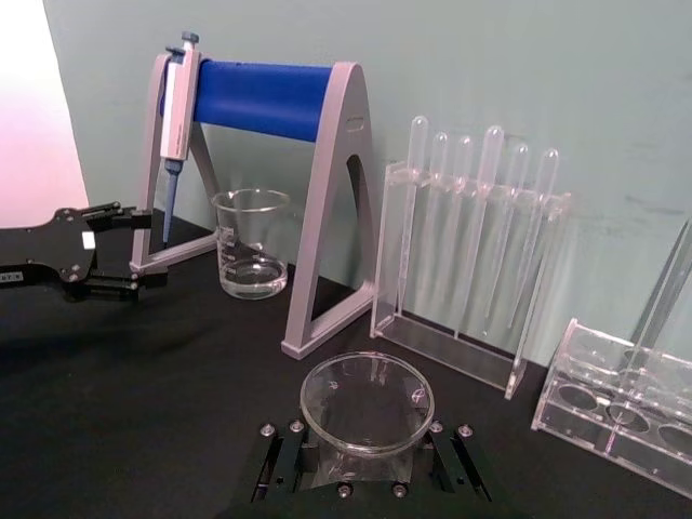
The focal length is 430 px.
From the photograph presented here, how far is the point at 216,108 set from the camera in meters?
0.466

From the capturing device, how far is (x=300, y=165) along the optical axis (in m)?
0.565

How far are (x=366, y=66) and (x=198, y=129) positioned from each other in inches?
9.53

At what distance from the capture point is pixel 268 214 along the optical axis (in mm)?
482

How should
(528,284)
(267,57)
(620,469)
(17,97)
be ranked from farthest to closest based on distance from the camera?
(17,97), (267,57), (528,284), (620,469)

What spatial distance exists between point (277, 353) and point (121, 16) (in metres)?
0.636

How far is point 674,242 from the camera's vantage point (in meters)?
0.335

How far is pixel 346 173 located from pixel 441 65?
153mm

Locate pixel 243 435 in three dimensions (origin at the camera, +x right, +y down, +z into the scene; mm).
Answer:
(-79, 140, 338)

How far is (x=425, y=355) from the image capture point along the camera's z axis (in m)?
0.435

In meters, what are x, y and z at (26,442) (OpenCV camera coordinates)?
(-0.241, 0.140, 0.322)

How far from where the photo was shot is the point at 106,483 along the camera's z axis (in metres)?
0.294

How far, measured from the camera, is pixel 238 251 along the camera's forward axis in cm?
50.1

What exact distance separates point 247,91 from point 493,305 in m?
0.339

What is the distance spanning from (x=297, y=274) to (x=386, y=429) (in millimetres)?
267

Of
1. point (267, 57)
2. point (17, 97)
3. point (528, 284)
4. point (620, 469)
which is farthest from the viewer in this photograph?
point (17, 97)

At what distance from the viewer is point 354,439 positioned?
0.163m

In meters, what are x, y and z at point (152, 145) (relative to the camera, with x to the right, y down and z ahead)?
(-0.235, -0.141, 0.522)

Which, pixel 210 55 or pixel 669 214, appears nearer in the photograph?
pixel 669 214

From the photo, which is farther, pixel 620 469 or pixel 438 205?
pixel 438 205

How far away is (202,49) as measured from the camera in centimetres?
60.1

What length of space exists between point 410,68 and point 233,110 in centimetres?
18.9

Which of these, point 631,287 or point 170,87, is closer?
point 631,287
